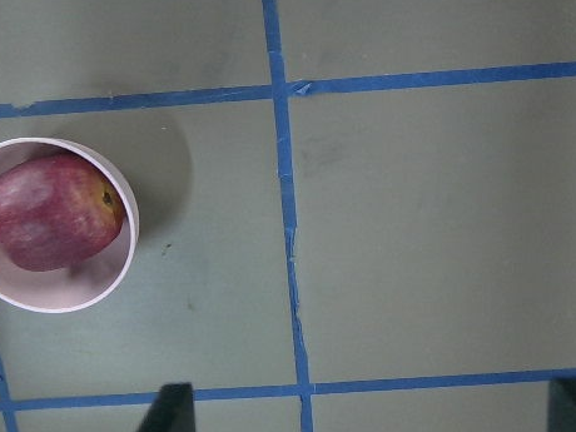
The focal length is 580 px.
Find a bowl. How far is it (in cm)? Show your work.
Location: (75, 288)
Edge pixels: (45, 138), (45, 312)
Size in the image = 312 − 138 = 174 px
Real size ≈ 11.7 cm
Depth = focal length × real size / size in the image = 580 × 11.7 / 174 = 39.0 cm
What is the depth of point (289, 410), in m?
0.470
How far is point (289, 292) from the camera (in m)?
0.444
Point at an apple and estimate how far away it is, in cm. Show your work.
Location: (53, 208)
Edge pixels: (27, 160), (78, 262)
Size in the image = √((78 − 27)² + (262 − 160)²) = 114 px
Real size ≈ 7.2 cm
Depth = focal length × real size / size in the image = 580 × 7.2 / 114 = 36.6 cm
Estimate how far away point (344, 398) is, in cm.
46.7
